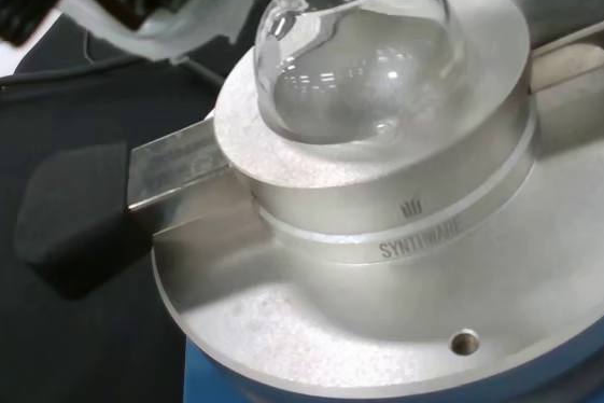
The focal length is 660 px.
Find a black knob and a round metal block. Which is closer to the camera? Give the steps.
Black knob: at (72, 220), depth ≈ 16.8 cm
Round metal block: at (380, 197), depth ≈ 14.2 cm
Comparison: 14.2 < 16.8
Answer: round metal block
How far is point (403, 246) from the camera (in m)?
0.151
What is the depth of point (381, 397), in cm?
13.3
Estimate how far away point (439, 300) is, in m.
0.144
